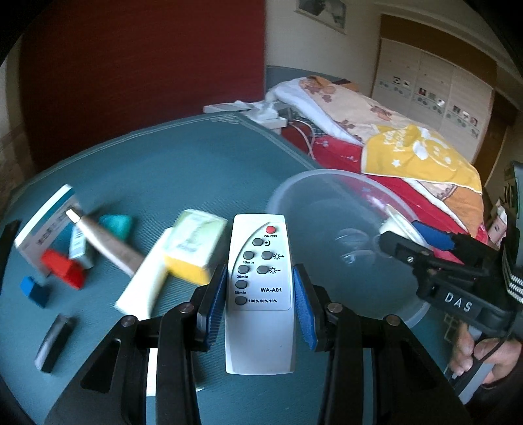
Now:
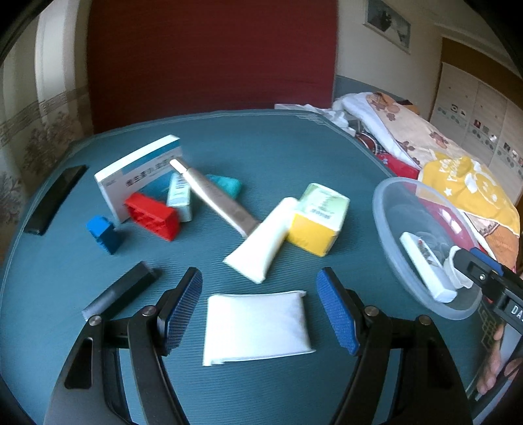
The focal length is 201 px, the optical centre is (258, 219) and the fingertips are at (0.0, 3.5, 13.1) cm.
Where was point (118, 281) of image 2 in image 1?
[47, 334]
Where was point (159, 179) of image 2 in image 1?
[63, 231]
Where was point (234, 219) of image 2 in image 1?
[123, 261]
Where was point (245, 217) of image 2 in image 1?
[133, 257]
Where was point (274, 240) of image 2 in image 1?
[155, 278]
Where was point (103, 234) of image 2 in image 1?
[31, 293]
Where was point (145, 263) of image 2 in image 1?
[62, 315]
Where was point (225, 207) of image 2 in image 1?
[114, 250]
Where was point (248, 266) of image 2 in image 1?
[133, 308]
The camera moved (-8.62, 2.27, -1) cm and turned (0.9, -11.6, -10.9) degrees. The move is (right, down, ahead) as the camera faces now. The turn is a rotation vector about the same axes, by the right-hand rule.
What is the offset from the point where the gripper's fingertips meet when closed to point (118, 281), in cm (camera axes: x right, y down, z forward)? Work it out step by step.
Match in image 1: (47, 334)
Lens distortion: too large to triangulate
Estimated depth ≈ 13.8 cm
Right of the camera ≈ -12.1 cm
Down from the camera ≈ 5.4 cm
Offset = (right, down, depth) - fingertips = (-12.1, 5.4, 13.8) - (0.0, 3.5, 13.1) = (-12.1, 1.9, 0.7) cm
Would closing now pinch that exact spot? no
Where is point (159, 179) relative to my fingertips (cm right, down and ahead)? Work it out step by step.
Match in image 1: (63, 231)
Lens distortion: too large to triangulate
Estimated depth ≈ 22.0 cm
Right of the camera ≈ -12.0 cm
Down from the camera ≈ -4.9 cm
Offset = (right, down, depth) - fingertips = (-12.0, -4.9, 22.0) - (0.0, 3.5, 13.1) = (-12.0, -8.4, 8.9) cm
Would closing now pinch that exact spot? no
